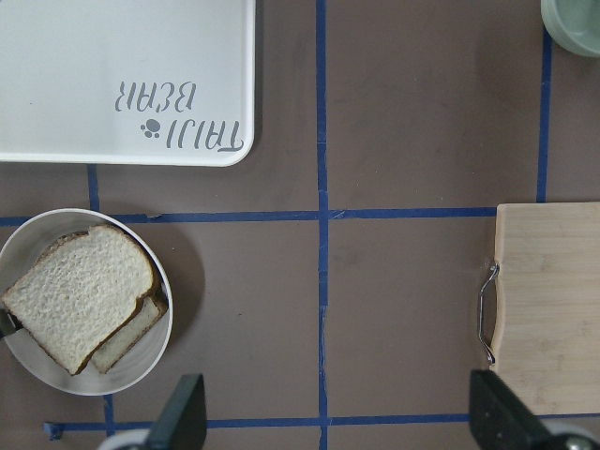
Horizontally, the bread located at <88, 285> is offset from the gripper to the left.
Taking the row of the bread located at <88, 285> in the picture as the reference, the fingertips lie below it.
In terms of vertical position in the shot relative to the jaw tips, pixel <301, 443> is further down.
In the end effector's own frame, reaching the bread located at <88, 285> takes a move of 0.228 m left, 0.028 m down and 0.277 m forward.
